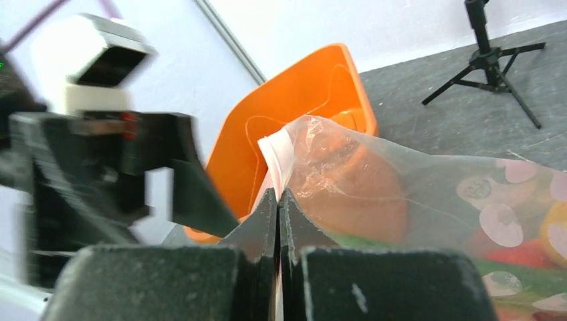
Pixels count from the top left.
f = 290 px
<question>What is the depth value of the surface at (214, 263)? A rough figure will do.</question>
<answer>0.03 m</answer>
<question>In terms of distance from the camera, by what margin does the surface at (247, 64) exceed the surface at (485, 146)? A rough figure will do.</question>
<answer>0.61 m</answer>
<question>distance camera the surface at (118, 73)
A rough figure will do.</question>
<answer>0.20 m</answer>
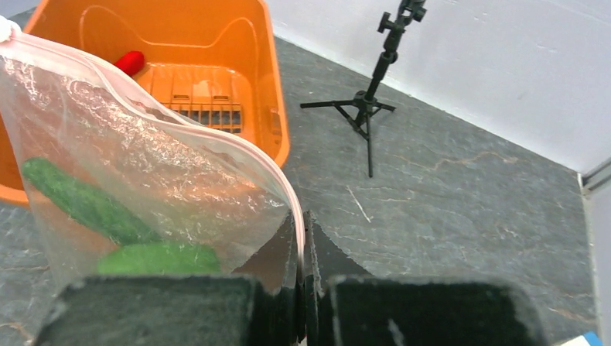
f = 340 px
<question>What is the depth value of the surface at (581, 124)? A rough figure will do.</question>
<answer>0.61 m</answer>
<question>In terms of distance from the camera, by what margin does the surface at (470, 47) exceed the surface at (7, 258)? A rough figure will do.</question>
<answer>0.23 m</answer>
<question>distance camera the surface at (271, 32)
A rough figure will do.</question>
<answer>0.45 m</answer>
